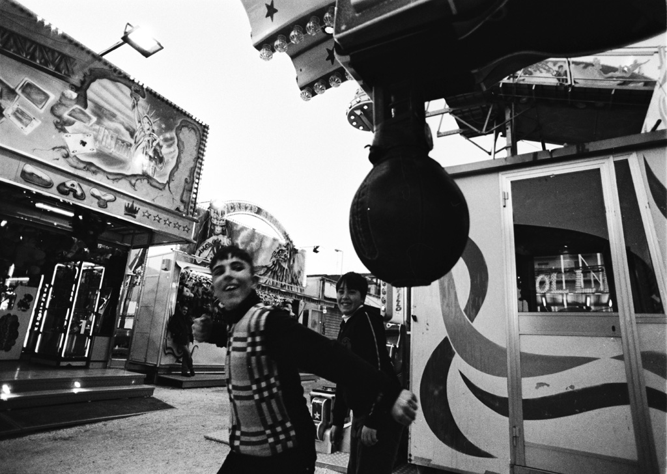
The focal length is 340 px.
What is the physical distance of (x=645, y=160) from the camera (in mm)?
3914

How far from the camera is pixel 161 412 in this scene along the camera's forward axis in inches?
273

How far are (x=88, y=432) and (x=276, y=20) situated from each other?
6.52 meters

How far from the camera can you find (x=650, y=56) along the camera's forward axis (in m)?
5.83

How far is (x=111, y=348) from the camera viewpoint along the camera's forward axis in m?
9.26

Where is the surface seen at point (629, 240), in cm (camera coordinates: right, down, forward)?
(336, 4, 386)

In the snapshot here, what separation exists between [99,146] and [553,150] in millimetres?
7980

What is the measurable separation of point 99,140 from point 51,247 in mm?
3858

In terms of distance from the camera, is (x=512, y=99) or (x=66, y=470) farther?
(x=512, y=99)

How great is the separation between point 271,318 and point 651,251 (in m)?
4.18

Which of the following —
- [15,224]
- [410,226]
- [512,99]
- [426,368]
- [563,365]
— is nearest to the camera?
[410,226]

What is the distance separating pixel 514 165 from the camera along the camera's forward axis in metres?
4.56

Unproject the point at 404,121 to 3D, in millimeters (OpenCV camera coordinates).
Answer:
(326, -533, 1569)

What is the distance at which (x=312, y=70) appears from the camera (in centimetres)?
427

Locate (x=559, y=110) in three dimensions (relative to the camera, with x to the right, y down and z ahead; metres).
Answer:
(4.57, -2.57, 6.89)

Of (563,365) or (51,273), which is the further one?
(51,273)

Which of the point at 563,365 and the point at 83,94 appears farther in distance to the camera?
the point at 83,94

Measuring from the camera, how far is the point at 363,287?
11.8ft

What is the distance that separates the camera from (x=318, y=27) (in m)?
3.60

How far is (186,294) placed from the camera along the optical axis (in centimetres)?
1216

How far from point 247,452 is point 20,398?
6307mm

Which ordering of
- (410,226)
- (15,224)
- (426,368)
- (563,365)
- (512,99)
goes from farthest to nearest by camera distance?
1. (15,224)
2. (512,99)
3. (426,368)
4. (563,365)
5. (410,226)

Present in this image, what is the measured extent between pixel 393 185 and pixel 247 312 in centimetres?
131
